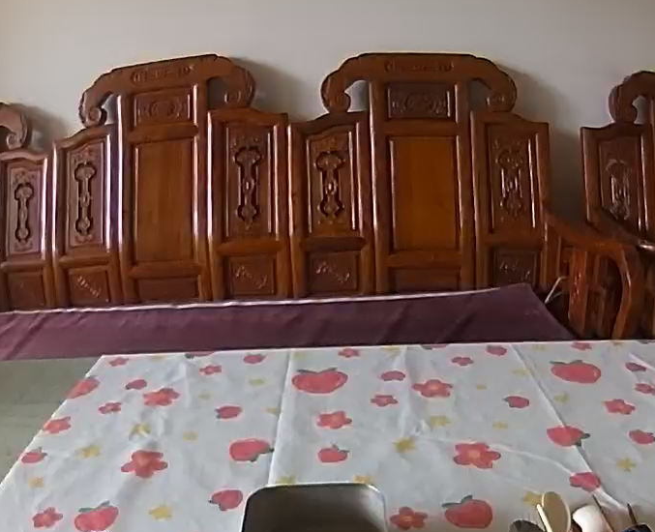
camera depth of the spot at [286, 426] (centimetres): 71
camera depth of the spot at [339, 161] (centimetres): 158
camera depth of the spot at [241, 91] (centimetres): 157
